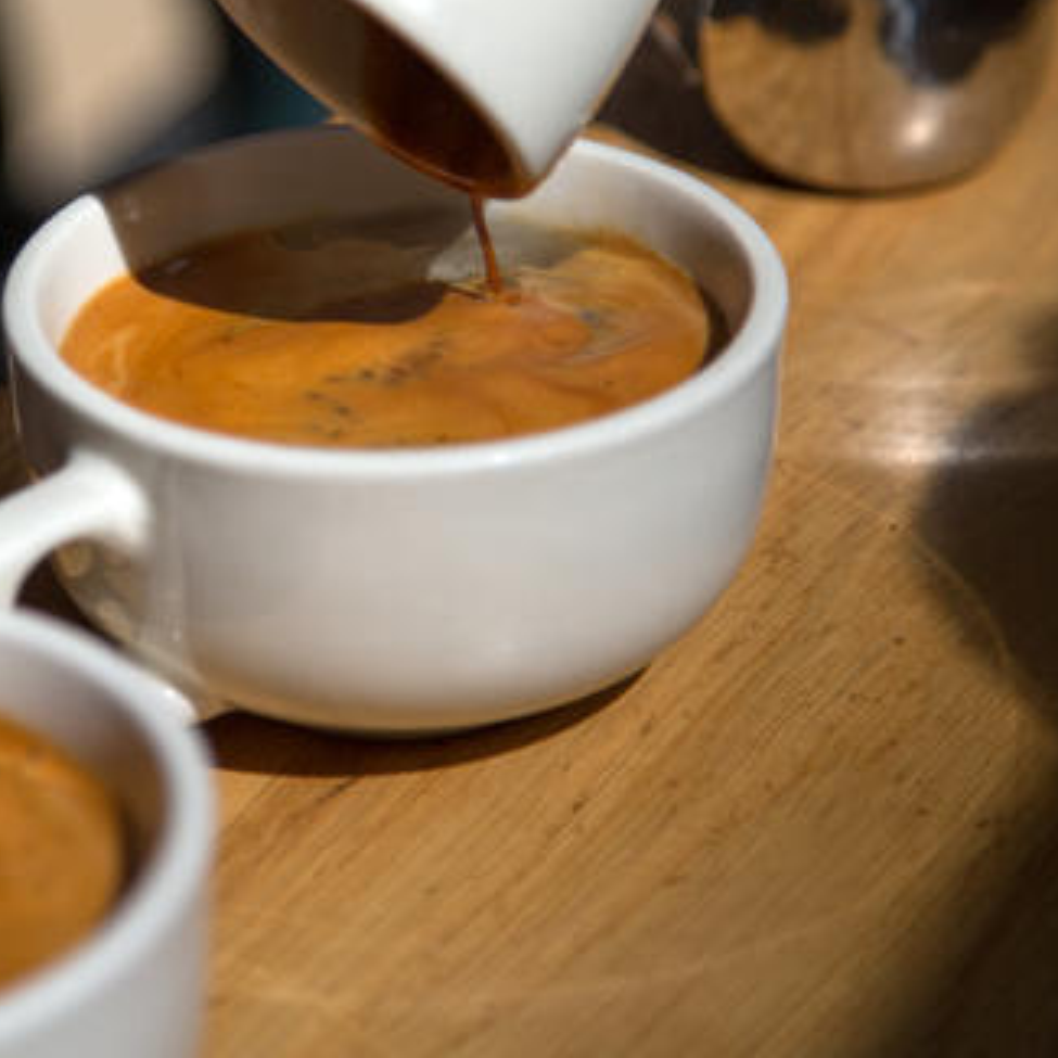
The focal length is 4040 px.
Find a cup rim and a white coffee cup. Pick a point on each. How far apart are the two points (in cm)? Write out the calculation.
Cup rim: at (421, 460), depth: about 56.4 cm
White coffee cup: at (385, 525), depth: about 56.5 cm
Difference across the image: about 1.0 cm
Depth difference = 56.5 - 56.4 = 0.1 cm
Total distance = sqrt(difference across the image^2 + depth difference^2) = sqrt(1.0^2 + 0.1^2) = 1.0 cm
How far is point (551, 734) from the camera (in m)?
0.61
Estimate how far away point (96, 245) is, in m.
0.67
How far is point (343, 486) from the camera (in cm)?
56.2
